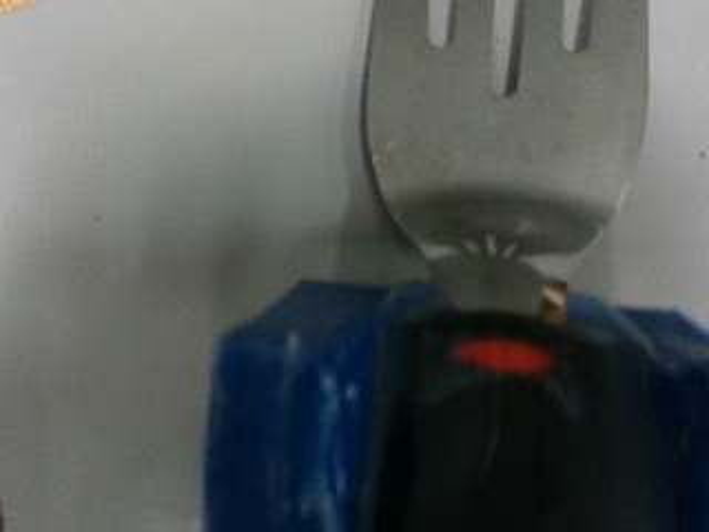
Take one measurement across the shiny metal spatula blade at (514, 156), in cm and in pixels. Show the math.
Real size: about 3.8 cm
Endpoints: (371, 156), (636, 156)
Size in pixels = 636 - 371 = 265 px
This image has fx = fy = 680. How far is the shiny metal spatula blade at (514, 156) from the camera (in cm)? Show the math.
Distance = focal length * real size / size in pixels = 680 * 3.8 / 265 = 9.8 cm
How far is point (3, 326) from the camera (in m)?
0.107
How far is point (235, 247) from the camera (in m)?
0.107
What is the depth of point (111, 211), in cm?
11.0
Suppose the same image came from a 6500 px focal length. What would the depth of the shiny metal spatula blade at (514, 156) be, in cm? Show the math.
Distance = focal length * real size / size in pixels = 6500 * 3.8 / 265 = 93.2 cm
